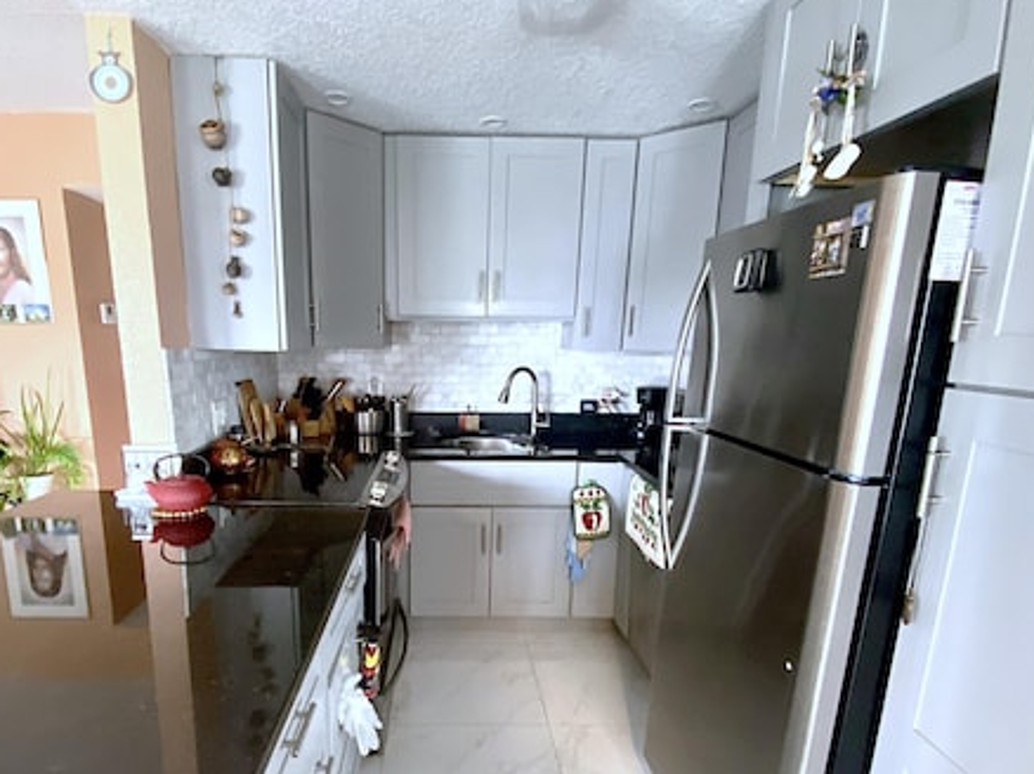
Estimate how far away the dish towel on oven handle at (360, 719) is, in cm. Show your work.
Edges: (344, 679), (377, 753)
Actual span ≈ 18.8 cm
Apparent span = √((377 − 344)² + (753 − 679)²) = 81 px
Focal length ≈ 600 px
Distance from the camera = focal length × actual span / apparent span = 600 × 18.8 / 81 = 139.3 cm
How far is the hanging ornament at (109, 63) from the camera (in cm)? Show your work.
Edges: (109, 29), (116, 105)
Actual span ≈ 20.7 cm
Apparent span = √((116 − 109)² + (105 − 29)²) = 76 px
Distance from the camera = focal length × actual span / apparent span = 600 × 20.7 / 76 = 163.4 cm
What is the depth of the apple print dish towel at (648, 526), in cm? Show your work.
Edges: (639, 474), (648, 562)
Actual span ≈ 30.8 cm
Apparent span = √((648 − 639)² + (562 − 474)²) = 88 px
Distance from the camera = focal length × actual span / apparent span = 600 × 30.8 / 88 = 210.0 cm
